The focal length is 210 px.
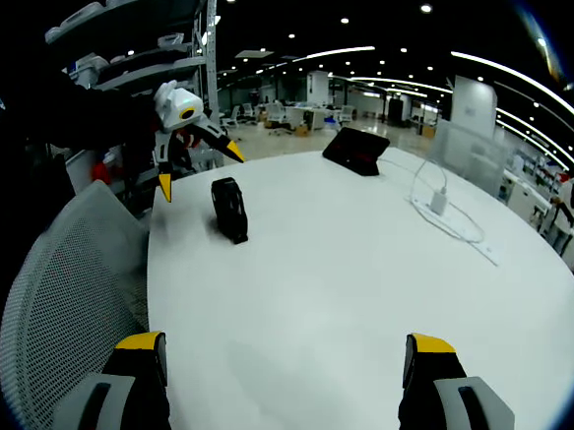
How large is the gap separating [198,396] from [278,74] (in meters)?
6.673

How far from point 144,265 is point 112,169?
99.7cm

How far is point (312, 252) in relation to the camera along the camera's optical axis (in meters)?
0.310

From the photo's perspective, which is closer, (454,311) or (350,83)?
(454,311)

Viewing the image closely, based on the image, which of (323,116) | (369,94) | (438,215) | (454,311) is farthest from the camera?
(369,94)

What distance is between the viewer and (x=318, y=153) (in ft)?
2.519

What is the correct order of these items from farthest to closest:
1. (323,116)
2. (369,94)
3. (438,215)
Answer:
(369,94) > (323,116) > (438,215)

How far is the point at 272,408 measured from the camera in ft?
0.414

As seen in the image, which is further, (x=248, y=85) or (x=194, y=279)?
(x=248, y=85)

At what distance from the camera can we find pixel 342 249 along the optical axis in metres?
0.315

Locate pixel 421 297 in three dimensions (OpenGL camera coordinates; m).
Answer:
(0.187, -0.109, -0.227)

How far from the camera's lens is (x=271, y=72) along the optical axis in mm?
5131

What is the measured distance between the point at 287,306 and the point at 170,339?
0.148 m

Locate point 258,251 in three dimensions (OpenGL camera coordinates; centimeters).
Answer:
(-4.4, -5.5, -31.2)

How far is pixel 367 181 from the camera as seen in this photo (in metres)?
0.542

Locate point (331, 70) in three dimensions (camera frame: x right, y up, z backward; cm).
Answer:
(128.1, 427.1, -494.1)

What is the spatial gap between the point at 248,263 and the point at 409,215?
34.8 centimetres

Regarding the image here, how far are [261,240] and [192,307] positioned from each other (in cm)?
15.3

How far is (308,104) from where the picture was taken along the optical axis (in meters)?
4.762

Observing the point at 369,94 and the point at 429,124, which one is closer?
the point at 429,124

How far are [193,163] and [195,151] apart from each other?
0.252 ft

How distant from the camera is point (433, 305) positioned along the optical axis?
0.700ft

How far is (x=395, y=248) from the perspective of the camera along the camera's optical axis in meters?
0.313
